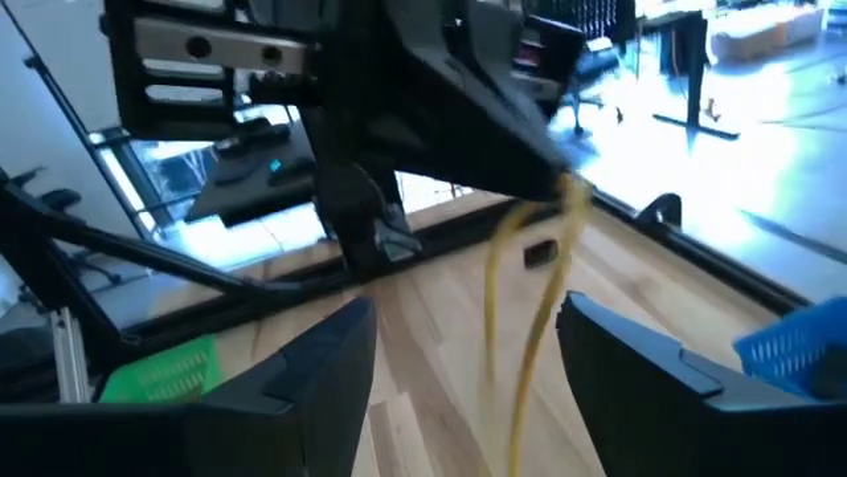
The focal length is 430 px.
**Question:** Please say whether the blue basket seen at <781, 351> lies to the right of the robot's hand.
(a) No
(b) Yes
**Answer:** b

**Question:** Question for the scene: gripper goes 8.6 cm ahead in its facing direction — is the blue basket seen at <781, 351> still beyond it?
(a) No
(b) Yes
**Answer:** b

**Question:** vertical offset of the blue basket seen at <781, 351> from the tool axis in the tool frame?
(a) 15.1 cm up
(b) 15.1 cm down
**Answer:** b

